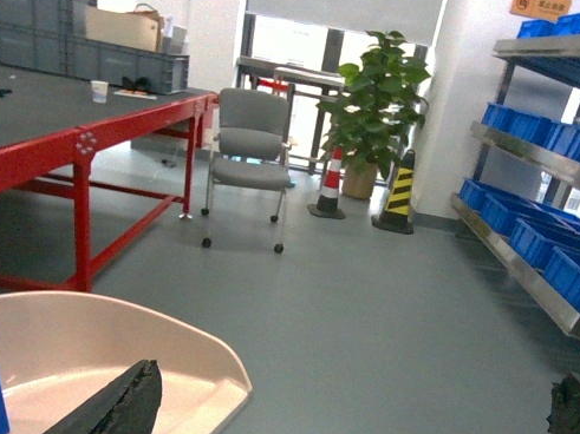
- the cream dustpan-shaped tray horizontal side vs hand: Left
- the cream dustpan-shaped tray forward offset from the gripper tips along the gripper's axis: 17.3 cm
